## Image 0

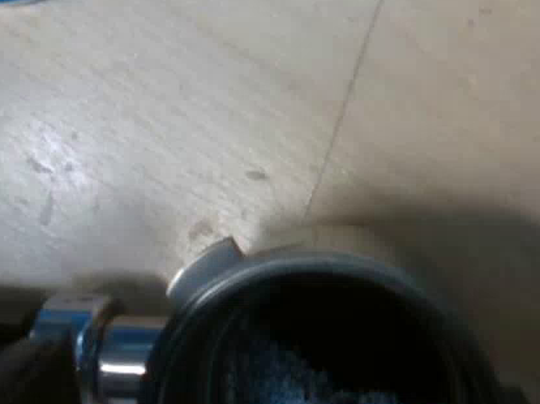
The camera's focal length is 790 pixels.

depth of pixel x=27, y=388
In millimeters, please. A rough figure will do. roughly 96 mm
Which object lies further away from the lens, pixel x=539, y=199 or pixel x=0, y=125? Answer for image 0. pixel x=0, y=125
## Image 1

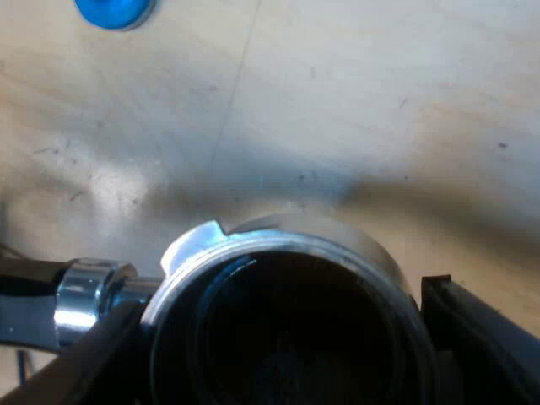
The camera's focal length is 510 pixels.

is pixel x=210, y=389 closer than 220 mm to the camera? yes
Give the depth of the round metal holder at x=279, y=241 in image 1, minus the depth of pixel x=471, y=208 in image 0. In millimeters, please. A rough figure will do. -56 mm
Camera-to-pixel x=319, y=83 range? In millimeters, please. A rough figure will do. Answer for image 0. roughly 160 mm
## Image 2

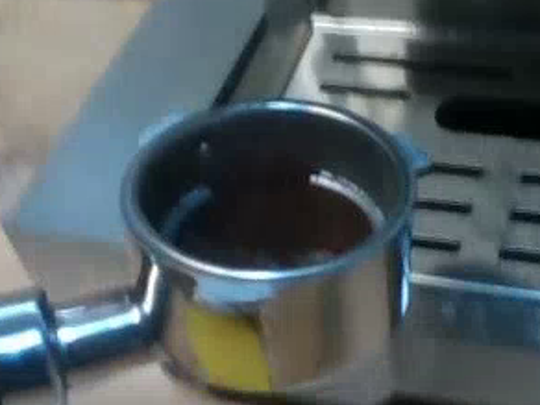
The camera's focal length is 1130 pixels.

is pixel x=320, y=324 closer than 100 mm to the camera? no
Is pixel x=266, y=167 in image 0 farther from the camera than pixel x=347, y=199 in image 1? no
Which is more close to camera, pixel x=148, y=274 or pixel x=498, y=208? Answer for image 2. pixel x=148, y=274
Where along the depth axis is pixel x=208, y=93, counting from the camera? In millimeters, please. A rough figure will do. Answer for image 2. roughly 418 mm
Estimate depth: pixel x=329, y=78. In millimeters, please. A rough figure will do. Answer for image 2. roughly 402 mm
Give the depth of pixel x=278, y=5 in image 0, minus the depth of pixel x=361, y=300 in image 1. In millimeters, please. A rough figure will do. 32 mm
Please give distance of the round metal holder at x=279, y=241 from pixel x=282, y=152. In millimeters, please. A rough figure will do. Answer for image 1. roughly 195 mm
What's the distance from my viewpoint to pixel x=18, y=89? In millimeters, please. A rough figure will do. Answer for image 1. roughly 329 mm
